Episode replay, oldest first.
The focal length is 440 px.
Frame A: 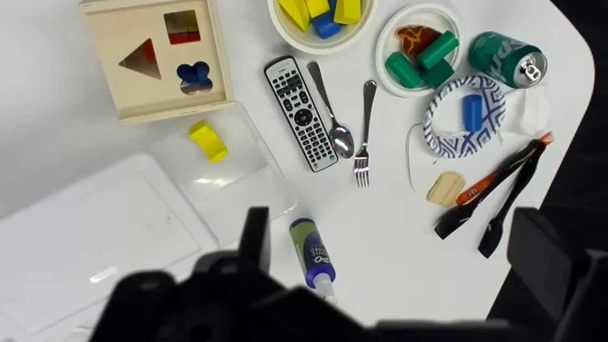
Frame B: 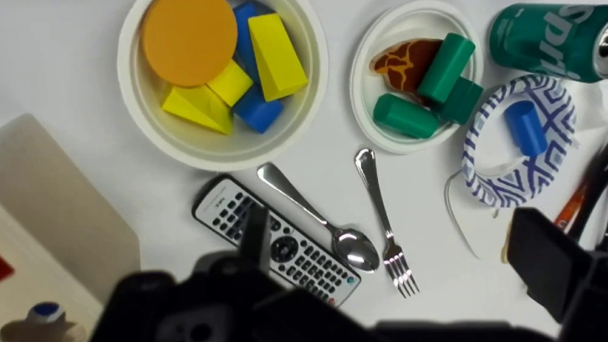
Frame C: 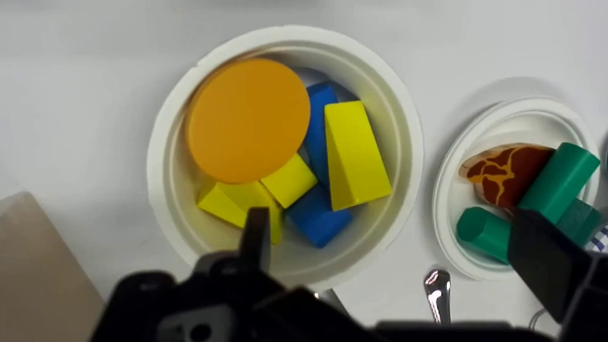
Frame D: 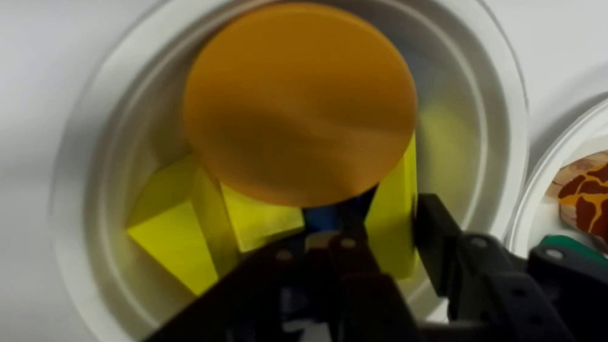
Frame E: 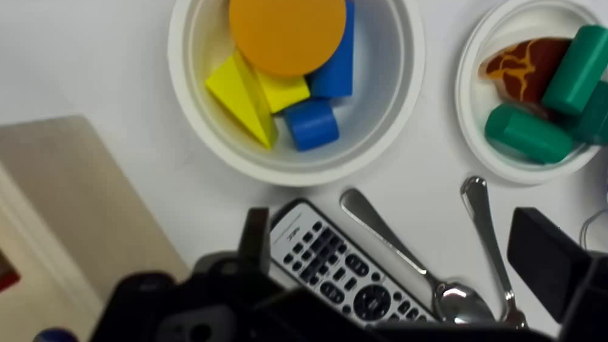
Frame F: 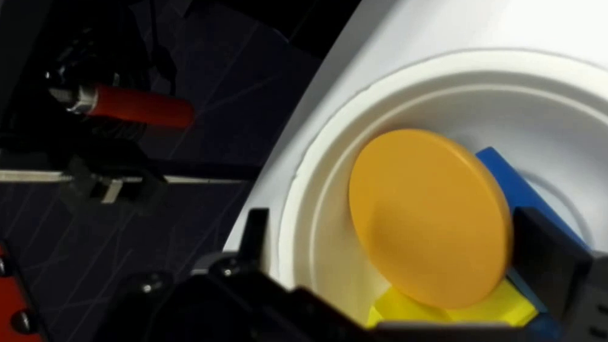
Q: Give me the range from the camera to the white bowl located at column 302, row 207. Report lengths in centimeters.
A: I'd estimate 19.5 centimetres.
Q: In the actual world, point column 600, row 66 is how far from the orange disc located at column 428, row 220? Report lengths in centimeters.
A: I'd say 10.2 centimetres.
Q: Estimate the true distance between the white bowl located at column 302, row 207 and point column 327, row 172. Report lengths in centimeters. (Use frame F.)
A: That's roughly 1.9 centimetres.
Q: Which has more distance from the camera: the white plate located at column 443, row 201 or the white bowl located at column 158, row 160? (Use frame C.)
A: The white plate is further.
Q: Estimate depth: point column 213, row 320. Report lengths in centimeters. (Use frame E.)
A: Close to 11.4 centimetres.
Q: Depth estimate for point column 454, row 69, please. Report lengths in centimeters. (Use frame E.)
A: It's 34.9 centimetres away.
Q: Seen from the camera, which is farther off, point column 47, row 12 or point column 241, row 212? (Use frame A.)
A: point column 241, row 212
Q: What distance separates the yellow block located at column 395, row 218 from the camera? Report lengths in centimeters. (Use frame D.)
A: Roughly 16.2 centimetres.
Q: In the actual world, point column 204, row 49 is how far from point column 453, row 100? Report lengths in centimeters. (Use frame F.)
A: About 134.2 centimetres.
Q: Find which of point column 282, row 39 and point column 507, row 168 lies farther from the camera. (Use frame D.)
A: Point column 507, row 168, I'd say.
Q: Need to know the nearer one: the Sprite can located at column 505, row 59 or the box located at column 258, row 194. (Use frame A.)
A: Closer: the Sprite can
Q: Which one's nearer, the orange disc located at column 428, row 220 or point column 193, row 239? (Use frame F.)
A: The orange disc located at column 428, row 220 is nearer.
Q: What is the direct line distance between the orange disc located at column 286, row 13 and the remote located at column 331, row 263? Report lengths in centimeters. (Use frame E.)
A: I get 17.8 centimetres.
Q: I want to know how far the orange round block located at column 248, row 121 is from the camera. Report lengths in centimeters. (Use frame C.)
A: The orange round block located at column 248, row 121 sits about 23.6 centimetres away.
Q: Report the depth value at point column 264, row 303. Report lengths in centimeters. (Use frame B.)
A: That's 9.4 centimetres.
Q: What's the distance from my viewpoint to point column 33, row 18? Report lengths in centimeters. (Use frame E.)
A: It's 28.8 centimetres away.
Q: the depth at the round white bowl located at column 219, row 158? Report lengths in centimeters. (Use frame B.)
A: Roughly 35.2 centimetres.
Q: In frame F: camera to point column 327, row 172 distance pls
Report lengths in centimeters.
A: Maybe 19.4 centimetres.
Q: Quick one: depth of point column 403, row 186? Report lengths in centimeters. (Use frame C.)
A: Roughly 26.7 centimetres.
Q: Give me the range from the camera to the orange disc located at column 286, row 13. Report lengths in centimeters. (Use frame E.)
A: The orange disc located at column 286, row 13 sits about 26.6 centimetres away.
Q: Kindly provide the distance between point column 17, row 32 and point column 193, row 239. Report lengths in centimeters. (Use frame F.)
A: They're about 129.4 centimetres apart.
